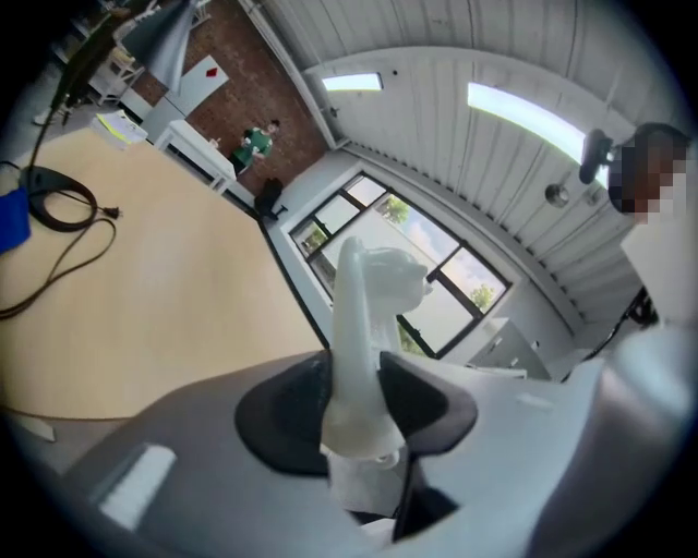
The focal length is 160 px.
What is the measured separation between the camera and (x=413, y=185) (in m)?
2.283

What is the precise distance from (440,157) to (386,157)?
45.17 inches

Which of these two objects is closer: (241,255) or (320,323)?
(241,255)

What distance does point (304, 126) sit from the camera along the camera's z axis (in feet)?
8.497

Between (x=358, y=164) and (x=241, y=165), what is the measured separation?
2.083 metres

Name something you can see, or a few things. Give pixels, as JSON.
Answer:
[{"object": "soap dish", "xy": [365, 317]}]

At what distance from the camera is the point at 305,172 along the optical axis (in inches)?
129.75

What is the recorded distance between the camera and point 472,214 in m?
1.768

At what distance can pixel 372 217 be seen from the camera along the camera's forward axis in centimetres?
272.4

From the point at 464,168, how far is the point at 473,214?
1.947ft

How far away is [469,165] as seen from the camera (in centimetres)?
139.3

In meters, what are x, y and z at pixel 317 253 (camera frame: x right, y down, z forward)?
(-0.595, -0.313, 2.772)

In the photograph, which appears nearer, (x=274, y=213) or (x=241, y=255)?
(x=241, y=255)

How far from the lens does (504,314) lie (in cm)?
140.0

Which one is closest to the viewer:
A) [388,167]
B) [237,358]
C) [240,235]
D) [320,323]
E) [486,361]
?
[237,358]

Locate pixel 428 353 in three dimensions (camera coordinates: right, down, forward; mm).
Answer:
(915, 1001, 1782)

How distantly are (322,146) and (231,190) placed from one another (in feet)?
7.013

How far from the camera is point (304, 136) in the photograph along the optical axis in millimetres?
2752
